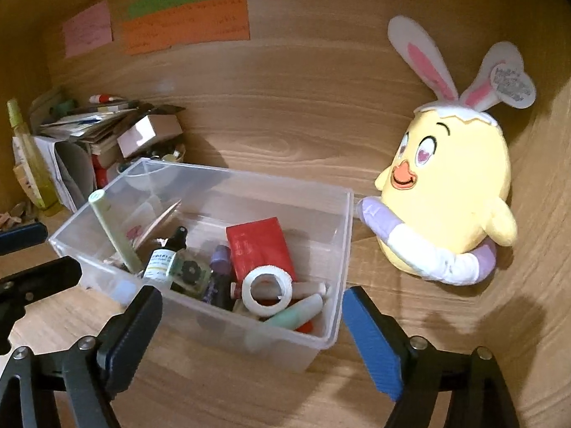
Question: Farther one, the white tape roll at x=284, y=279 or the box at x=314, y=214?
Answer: box

